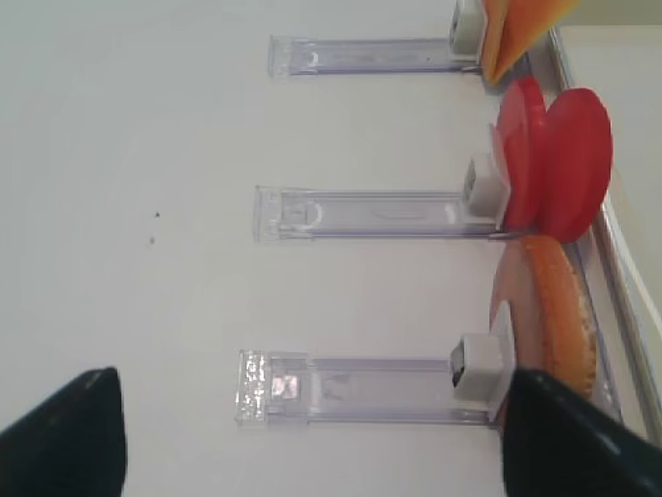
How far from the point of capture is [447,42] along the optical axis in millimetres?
490

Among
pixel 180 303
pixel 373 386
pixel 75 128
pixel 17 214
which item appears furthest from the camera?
pixel 75 128

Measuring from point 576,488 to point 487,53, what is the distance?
1.308 ft

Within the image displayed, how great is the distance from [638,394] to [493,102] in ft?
0.715

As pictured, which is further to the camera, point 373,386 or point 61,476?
point 373,386

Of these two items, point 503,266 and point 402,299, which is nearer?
point 503,266

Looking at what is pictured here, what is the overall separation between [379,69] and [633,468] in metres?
0.424

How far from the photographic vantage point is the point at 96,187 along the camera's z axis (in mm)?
415

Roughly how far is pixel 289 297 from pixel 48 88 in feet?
0.853

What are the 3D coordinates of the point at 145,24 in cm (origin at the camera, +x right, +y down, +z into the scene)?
(-14.9, -18.1, 51.7)

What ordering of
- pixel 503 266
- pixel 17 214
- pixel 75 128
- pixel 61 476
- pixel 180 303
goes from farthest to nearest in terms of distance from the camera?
pixel 75 128, pixel 17 214, pixel 180 303, pixel 503 266, pixel 61 476

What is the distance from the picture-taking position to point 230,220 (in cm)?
39.6

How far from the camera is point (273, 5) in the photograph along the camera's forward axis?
52.7 centimetres

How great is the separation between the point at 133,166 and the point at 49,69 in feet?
0.433

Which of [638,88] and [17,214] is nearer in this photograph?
[17,214]

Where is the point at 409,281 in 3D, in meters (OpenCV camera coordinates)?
(0.045, 0.019, 0.369)

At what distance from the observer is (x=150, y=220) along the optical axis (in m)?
0.398

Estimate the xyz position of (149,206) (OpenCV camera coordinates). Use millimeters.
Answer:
(-115, -27, 405)

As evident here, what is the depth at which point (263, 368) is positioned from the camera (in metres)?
0.339

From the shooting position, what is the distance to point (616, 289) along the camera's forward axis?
0.360 m

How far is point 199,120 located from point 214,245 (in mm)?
111

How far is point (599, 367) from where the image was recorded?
0.335 m

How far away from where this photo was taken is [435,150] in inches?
16.83
